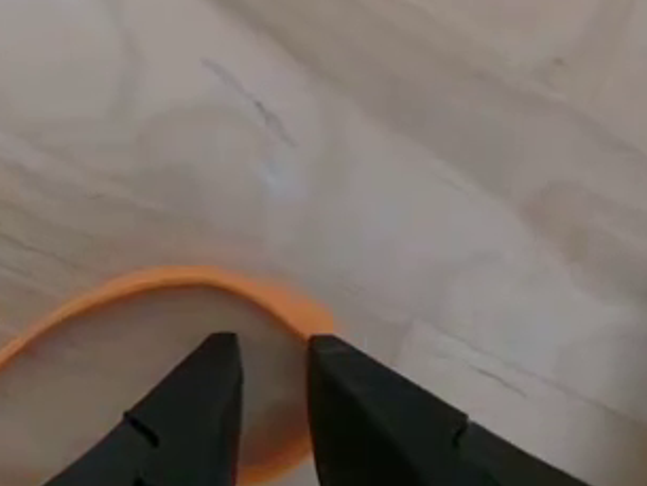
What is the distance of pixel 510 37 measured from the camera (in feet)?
0.34

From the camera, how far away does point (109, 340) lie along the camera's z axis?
0.09 m

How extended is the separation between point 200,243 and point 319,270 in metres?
0.02

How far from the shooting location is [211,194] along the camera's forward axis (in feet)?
0.29

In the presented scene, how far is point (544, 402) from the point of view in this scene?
10.9 centimetres

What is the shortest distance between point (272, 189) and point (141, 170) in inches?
0.70

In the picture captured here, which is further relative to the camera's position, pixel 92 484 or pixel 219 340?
pixel 219 340

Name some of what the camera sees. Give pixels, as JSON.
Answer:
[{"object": "orange rubber band", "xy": [60, 336]}]

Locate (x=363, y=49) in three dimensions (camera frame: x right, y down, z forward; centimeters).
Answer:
(0.5, -2.6, 9.5)

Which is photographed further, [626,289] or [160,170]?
[626,289]

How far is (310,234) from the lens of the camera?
94 millimetres

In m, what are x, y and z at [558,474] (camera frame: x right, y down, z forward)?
(0.021, 0.021, 0.068)

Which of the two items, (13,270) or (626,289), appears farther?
(626,289)

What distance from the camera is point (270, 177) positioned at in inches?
3.61

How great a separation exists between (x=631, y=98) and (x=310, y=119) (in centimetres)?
5.0

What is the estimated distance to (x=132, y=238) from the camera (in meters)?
0.09

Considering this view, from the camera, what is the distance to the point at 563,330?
109 millimetres
